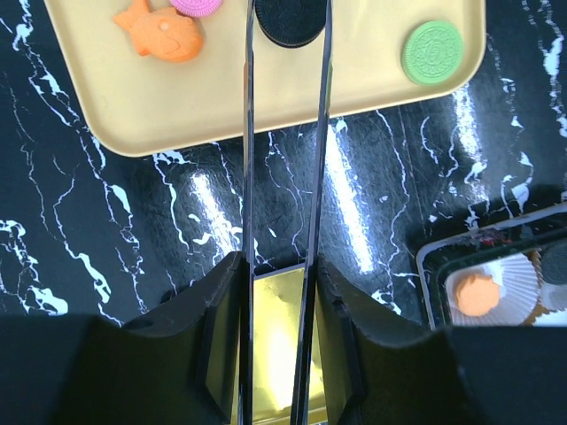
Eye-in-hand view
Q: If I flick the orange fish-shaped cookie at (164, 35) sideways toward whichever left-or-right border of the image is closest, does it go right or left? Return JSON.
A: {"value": "left"}
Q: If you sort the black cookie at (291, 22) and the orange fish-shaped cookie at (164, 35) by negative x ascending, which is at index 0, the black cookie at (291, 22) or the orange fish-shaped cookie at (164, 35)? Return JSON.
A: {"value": "the black cookie"}
